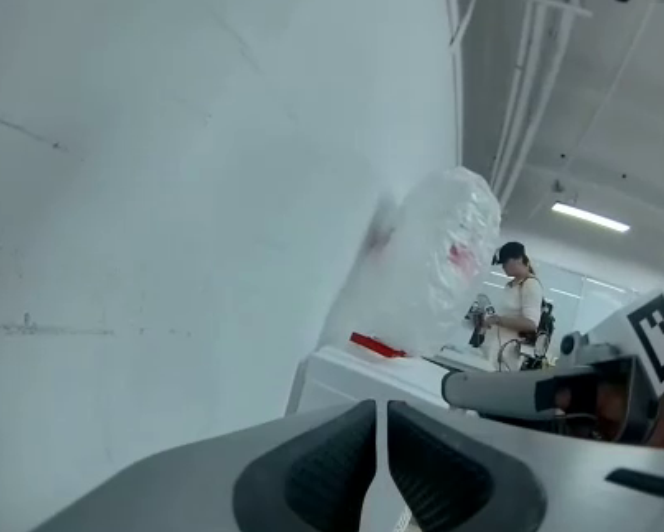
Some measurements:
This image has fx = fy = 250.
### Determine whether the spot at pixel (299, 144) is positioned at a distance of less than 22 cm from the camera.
no

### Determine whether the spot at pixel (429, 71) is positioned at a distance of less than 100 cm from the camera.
yes

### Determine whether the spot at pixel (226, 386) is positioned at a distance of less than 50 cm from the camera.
yes

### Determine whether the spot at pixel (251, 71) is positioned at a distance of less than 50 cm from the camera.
yes

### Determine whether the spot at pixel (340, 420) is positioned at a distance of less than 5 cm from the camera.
no

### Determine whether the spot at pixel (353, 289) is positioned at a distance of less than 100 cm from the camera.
yes

